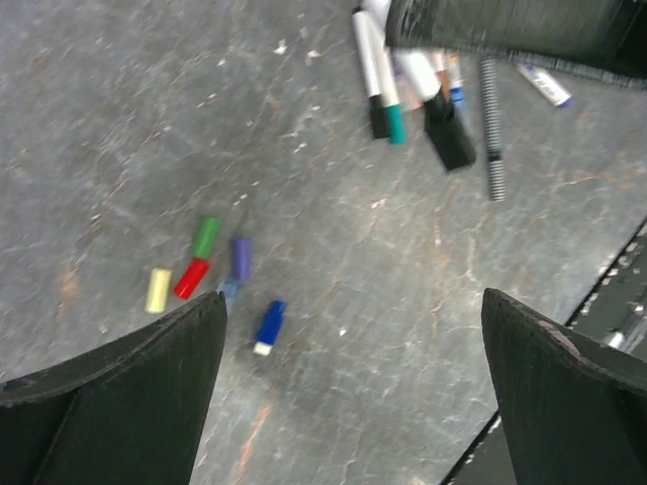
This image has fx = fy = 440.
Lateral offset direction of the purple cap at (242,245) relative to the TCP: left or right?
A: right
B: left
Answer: B
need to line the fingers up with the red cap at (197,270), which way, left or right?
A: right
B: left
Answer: B
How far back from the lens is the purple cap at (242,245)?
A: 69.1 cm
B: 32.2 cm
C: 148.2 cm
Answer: B
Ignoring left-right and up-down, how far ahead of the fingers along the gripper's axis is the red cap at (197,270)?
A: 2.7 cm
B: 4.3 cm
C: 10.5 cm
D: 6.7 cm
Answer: C
